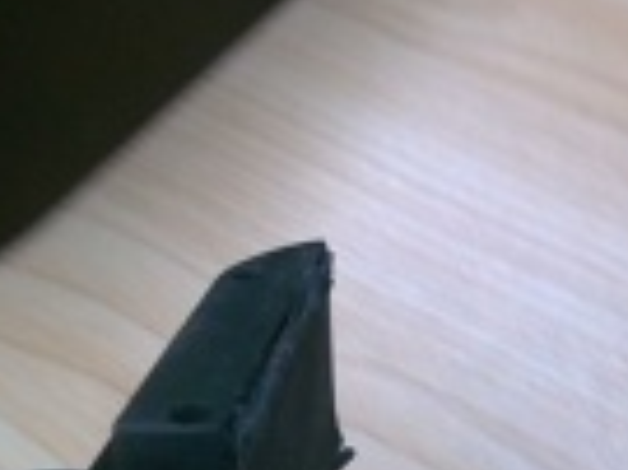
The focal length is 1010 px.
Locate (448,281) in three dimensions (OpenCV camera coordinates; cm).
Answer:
(2.7, 0.9, 20.1)

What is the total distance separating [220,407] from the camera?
0.074 metres

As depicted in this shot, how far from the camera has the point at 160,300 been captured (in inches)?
8.33

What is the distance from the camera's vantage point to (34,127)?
215mm

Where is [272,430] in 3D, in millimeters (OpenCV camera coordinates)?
(-3, 15, 78)

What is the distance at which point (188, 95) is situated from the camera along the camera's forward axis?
24.5 cm

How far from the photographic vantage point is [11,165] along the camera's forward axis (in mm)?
215

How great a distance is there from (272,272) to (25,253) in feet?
0.454

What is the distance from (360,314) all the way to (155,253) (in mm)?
47

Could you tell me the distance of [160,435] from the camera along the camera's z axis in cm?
7.2

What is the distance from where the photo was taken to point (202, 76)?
0.810 feet

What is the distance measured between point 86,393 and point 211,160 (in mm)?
59

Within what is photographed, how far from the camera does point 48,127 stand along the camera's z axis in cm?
21.8

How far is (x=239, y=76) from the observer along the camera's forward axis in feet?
0.804

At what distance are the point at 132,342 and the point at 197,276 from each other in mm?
18

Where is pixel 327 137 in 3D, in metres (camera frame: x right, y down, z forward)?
(0.004, -0.022, 0.229)

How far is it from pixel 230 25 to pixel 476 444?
0.391 ft
